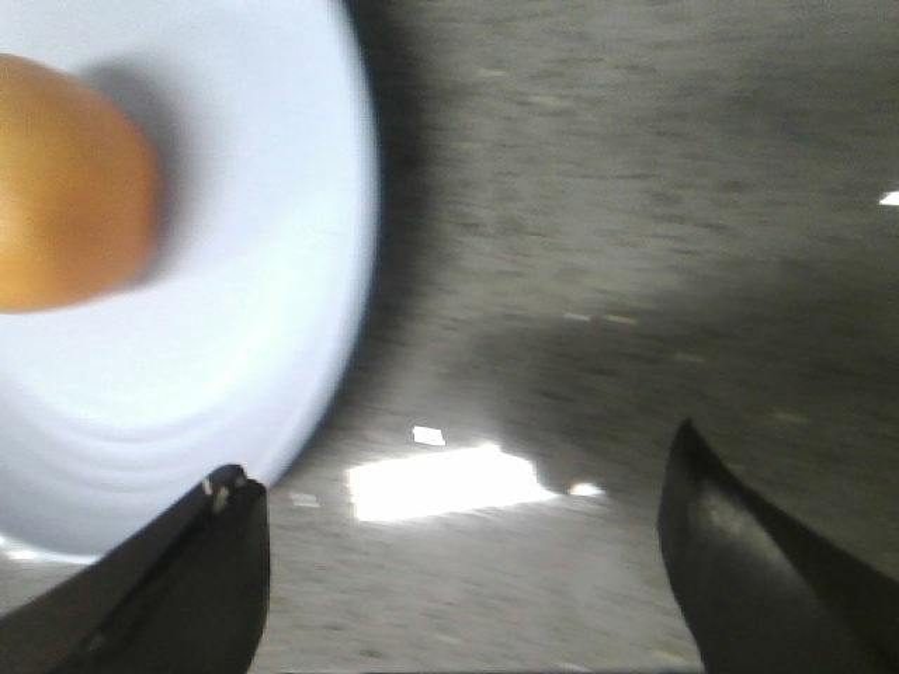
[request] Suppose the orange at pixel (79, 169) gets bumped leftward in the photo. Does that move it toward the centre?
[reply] no
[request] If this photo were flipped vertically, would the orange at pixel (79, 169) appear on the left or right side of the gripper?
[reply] left
